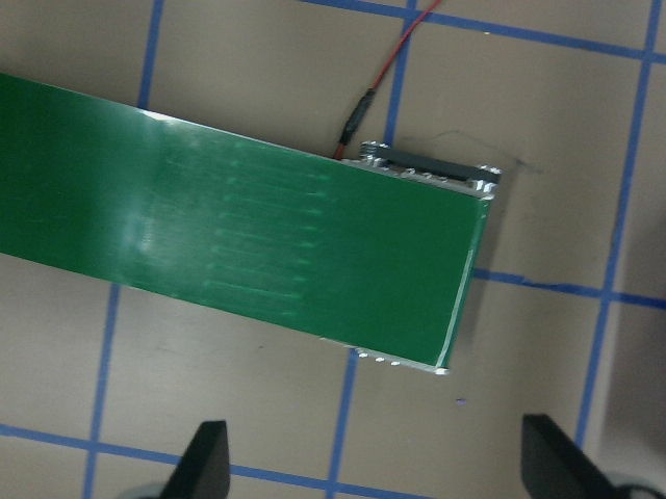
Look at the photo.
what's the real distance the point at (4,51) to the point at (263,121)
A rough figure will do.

266 millimetres

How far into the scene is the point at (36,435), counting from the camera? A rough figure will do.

488 millimetres

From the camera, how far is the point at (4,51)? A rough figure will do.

471 millimetres

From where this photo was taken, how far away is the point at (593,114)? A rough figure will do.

472 millimetres

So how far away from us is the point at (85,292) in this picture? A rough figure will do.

482 millimetres

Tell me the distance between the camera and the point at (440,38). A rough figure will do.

469 millimetres

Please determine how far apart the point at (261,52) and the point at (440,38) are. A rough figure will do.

175 millimetres

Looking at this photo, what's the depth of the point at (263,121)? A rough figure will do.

473 millimetres

